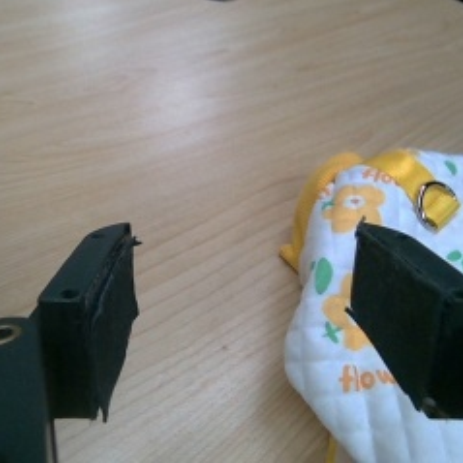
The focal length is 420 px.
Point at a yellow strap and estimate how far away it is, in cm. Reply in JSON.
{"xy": [431, 196], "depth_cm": 19.1}
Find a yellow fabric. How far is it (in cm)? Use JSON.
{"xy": [314, 186], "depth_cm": 21.2}
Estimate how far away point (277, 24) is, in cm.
40.1
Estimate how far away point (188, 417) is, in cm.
17.5
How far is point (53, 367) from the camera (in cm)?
7.0
